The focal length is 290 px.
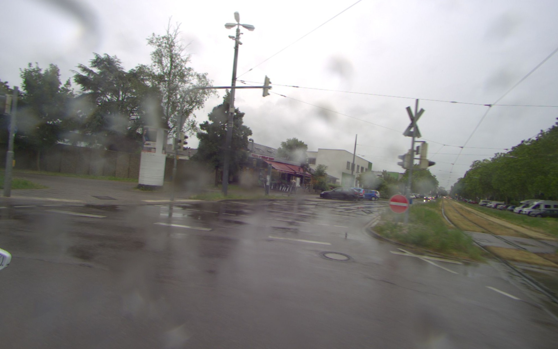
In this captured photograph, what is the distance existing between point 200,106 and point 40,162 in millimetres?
13629

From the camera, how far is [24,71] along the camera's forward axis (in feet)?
66.3

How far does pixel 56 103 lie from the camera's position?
69.7 feet

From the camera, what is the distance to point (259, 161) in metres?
36.4

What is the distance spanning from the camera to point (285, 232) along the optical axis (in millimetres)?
7994

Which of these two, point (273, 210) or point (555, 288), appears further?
point (273, 210)

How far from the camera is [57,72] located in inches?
877

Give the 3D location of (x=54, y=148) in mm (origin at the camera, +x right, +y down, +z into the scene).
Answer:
(-18977, -2746, 24075)

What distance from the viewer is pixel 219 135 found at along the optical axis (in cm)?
2843

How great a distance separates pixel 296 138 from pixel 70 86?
28230 millimetres

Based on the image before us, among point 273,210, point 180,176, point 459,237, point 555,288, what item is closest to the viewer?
point 555,288

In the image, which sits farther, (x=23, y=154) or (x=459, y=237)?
(x=23, y=154)

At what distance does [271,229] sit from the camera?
27.5 ft

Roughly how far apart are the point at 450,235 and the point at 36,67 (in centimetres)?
2758

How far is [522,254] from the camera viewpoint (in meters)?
8.58

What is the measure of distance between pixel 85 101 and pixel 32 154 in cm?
2791

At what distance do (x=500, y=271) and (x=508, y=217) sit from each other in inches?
1027

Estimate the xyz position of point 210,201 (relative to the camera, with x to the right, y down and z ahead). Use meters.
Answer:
(-3.72, 0.96, 15.30)

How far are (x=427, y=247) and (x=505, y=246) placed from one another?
474cm

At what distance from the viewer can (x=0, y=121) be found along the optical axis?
71.7 feet

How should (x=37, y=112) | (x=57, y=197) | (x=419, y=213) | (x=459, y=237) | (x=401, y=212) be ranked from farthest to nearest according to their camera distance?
(x=37, y=112) → (x=419, y=213) → (x=57, y=197) → (x=401, y=212) → (x=459, y=237)

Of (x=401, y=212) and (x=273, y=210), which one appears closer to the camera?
(x=401, y=212)

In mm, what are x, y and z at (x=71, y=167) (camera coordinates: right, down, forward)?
(-17880, -1192, 24574)
